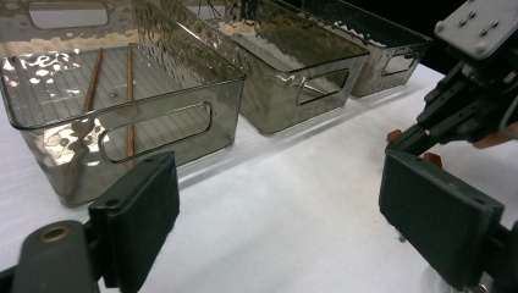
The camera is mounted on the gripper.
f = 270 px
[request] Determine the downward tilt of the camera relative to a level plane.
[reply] roughly 41 degrees
